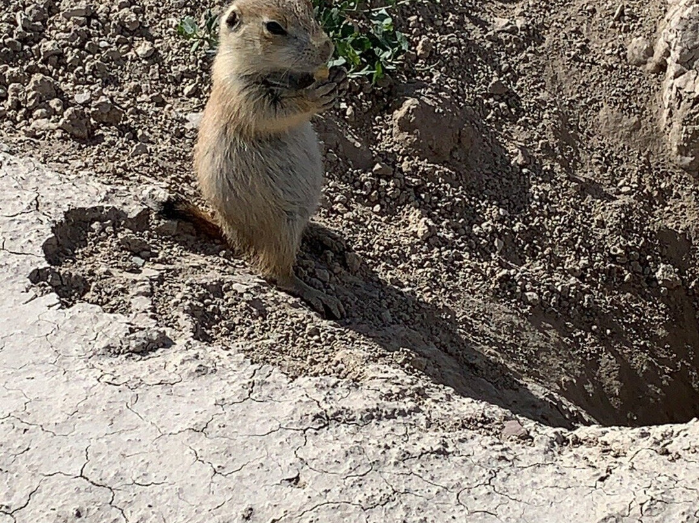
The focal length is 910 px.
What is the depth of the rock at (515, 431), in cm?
331.4
